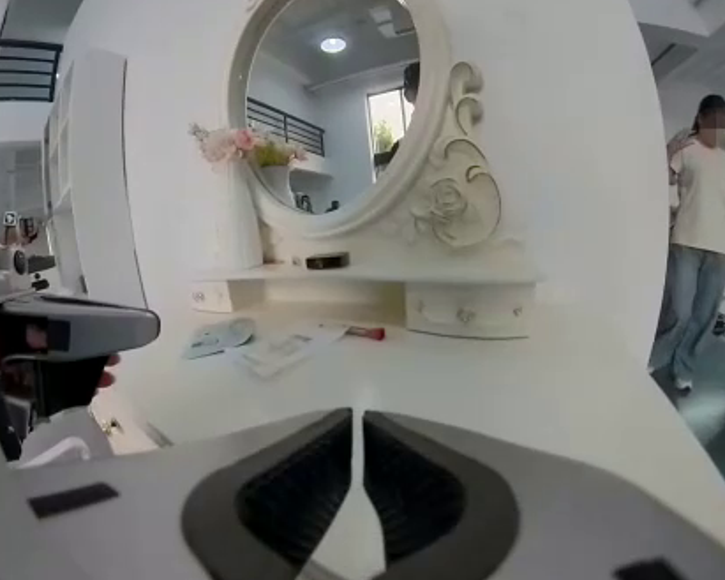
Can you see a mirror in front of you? Yes, there is an oval mirror in an ornate cream frame.
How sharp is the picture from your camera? It is a bit soft, with fine details smeared and the view bent by a wide-angle lens.
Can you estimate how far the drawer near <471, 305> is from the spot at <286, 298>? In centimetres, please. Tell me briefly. I get 41.7cm.
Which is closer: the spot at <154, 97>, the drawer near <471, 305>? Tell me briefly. It's the drawer near <471, 305>.
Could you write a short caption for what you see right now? A gripper reaches toward a white vanity table with flowers and a few small items on it.
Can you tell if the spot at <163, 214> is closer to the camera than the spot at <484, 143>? Nope.
